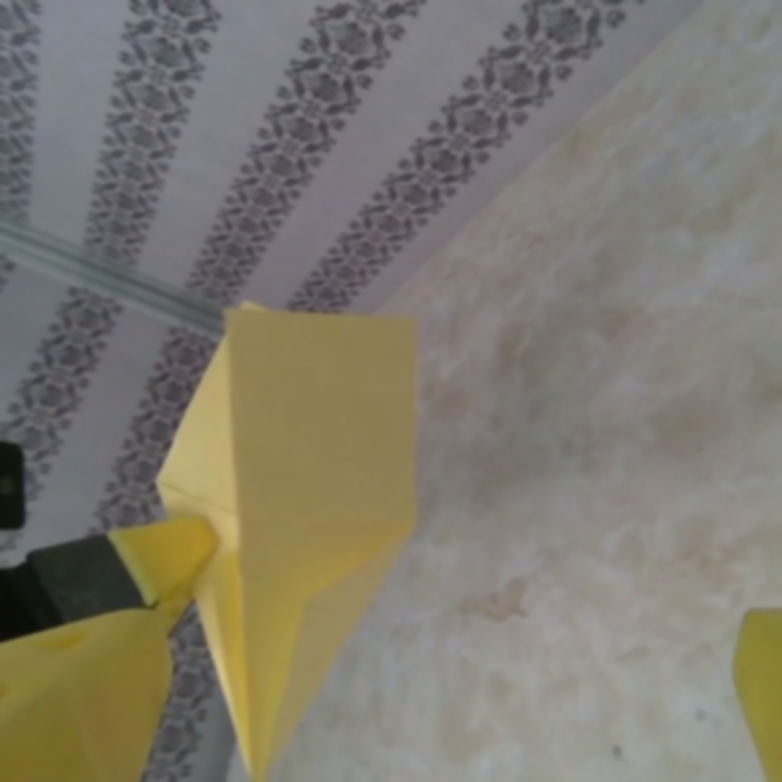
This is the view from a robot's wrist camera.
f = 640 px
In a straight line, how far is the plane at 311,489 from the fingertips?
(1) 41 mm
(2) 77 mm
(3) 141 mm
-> (3)
